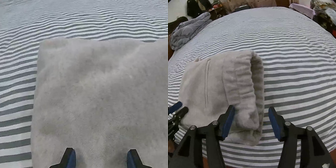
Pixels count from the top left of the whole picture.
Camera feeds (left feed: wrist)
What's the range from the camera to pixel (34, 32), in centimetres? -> 36.7 cm
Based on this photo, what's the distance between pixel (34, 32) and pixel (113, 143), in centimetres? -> 34.4 cm
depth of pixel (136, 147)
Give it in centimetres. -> 11.6 cm
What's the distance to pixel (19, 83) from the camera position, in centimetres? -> 23.7 cm
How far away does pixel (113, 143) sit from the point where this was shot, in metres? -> 0.118 m
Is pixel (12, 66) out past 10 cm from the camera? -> yes
